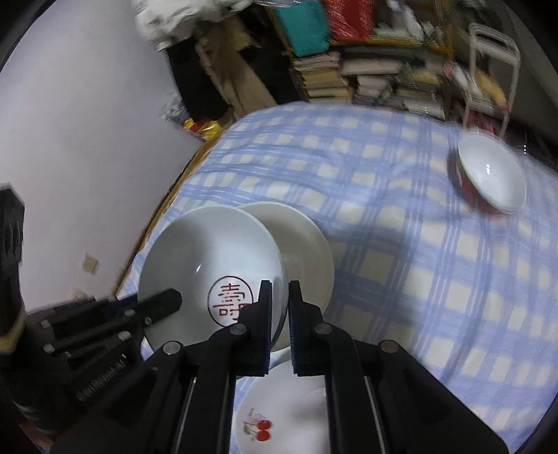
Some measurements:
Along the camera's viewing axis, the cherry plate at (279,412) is 16.0 cm out.
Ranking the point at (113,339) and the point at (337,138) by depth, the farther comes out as the point at (337,138).
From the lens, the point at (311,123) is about 33.9 cm away.
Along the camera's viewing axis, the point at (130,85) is 66.5 cm out.
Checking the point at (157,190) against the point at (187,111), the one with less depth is the point at (187,111).
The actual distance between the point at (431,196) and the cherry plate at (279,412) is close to 28.8 cm.
